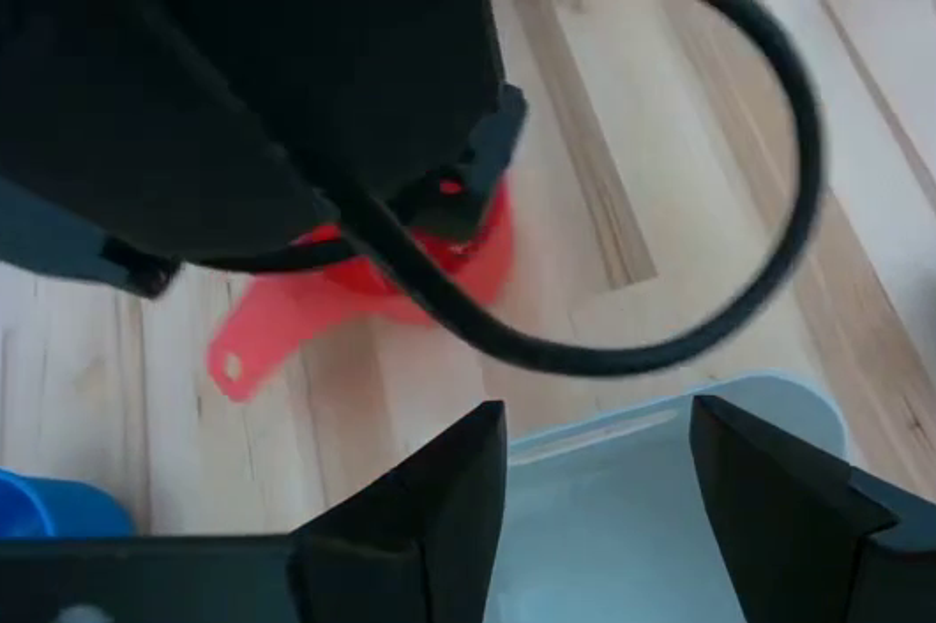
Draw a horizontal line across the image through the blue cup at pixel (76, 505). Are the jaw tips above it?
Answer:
yes
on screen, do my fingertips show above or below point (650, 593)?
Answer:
above
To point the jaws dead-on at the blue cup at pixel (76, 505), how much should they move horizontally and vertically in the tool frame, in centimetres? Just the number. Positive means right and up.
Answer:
(-19.0, -8.4)
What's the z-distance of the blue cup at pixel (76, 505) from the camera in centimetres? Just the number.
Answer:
21.7
